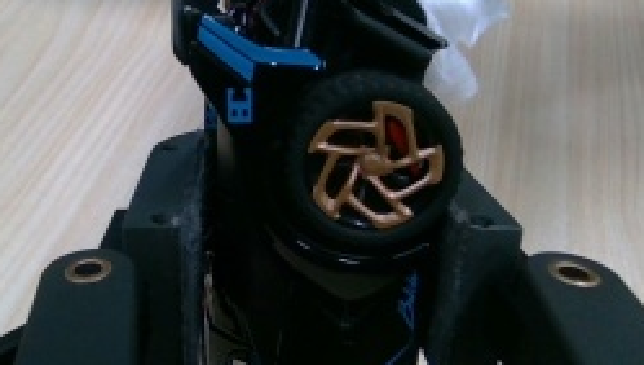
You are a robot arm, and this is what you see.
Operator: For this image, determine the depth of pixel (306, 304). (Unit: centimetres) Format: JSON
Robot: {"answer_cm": 8.2}
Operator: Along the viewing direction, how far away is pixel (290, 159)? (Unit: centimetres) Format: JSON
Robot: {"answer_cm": 7.4}
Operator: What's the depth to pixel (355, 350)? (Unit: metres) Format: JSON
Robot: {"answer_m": 0.086}
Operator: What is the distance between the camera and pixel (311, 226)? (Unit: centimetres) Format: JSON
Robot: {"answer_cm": 7.6}
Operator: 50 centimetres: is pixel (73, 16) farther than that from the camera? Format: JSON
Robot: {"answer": false}
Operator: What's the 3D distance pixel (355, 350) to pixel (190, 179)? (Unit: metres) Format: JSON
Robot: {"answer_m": 0.035}
